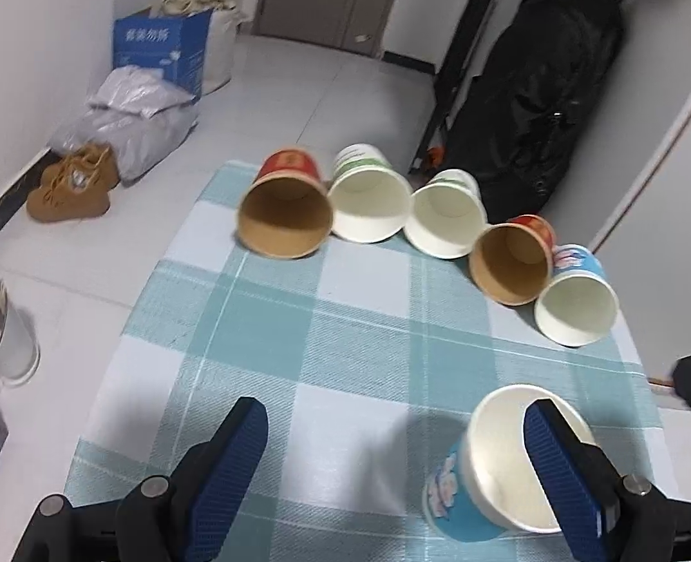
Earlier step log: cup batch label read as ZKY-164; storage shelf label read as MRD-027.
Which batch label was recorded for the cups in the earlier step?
ZKY-164
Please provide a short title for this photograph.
Paper cups on a checked tablecloth
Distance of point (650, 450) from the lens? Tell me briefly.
Close to 240 mm.
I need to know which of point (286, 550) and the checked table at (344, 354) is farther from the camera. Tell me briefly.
the checked table at (344, 354)
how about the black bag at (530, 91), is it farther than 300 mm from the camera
Yep.
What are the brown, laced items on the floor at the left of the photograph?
A pair of shoes
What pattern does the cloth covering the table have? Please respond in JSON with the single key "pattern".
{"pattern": "checked"}
